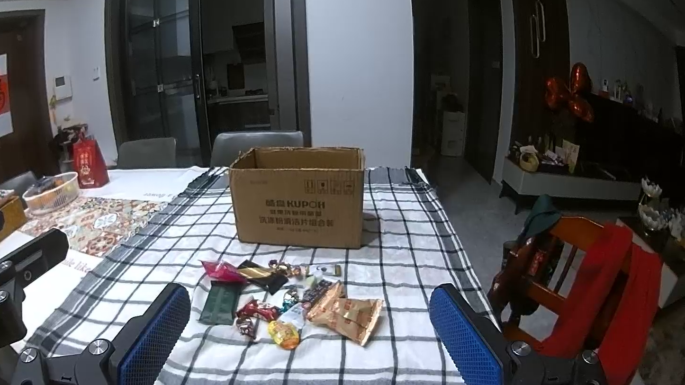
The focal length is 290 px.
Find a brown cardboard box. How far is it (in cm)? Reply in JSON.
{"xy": [291, 195], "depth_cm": 48.9}
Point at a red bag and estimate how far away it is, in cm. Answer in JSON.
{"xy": [88, 159], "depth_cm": 87.9}
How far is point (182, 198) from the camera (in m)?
0.770
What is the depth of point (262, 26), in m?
3.375
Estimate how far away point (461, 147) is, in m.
3.380
